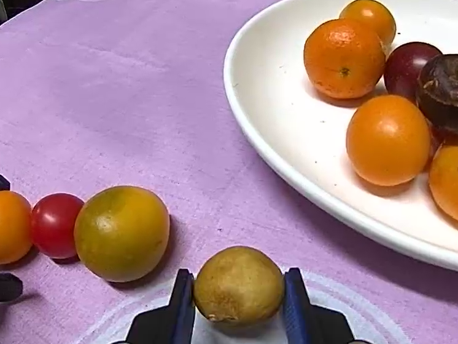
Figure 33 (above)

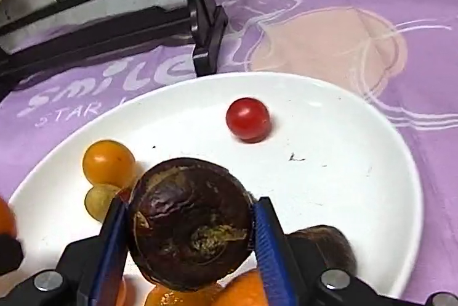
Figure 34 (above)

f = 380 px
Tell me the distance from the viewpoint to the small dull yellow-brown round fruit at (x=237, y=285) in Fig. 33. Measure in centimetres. It's about 11.0 centimeters away.
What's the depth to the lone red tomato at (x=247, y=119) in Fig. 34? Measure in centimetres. Somewhere near 25.5 centimeters.
